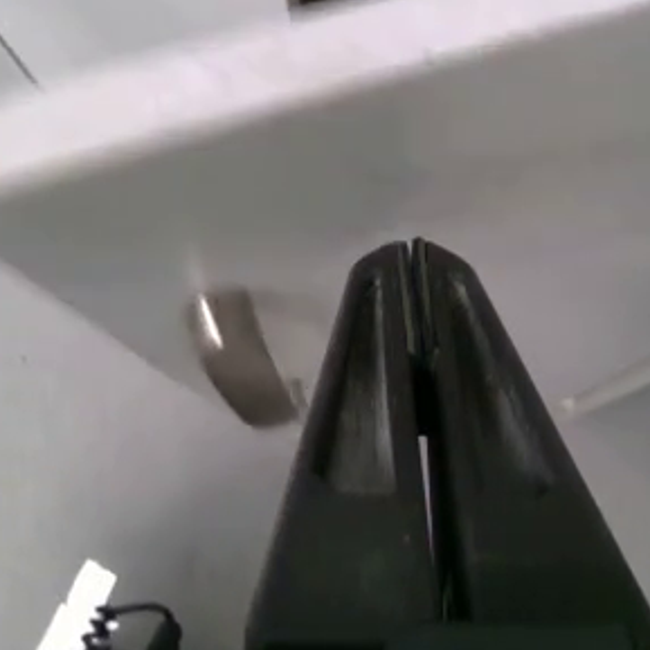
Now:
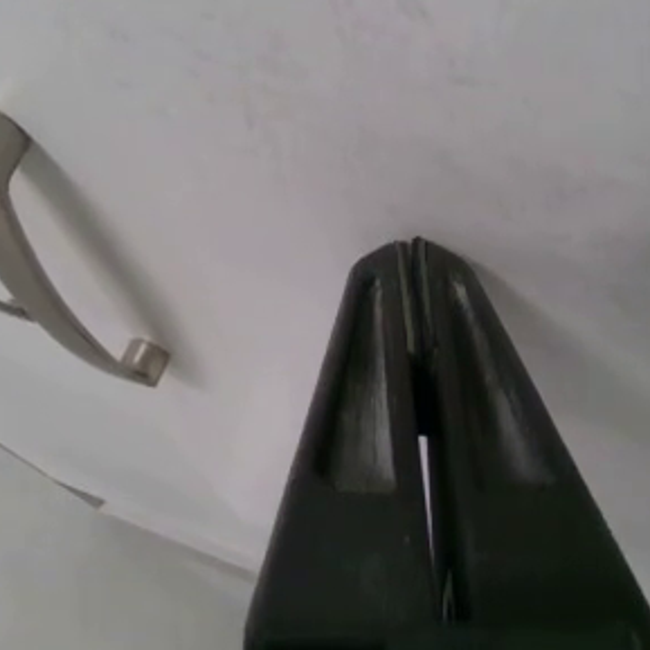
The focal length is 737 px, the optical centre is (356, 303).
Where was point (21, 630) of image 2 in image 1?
[85, 328]
